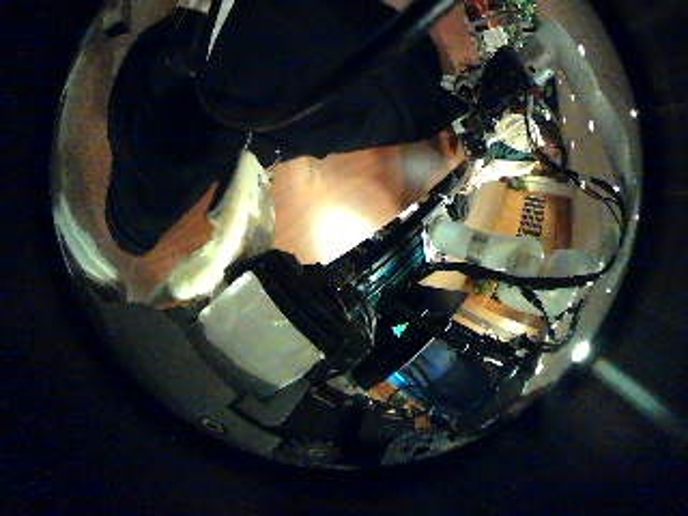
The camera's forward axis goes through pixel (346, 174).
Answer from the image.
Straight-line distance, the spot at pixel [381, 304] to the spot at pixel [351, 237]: 0.312 m.
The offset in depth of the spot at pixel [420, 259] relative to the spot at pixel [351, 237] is 0.198 m.
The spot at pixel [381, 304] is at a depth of 0.361 m.
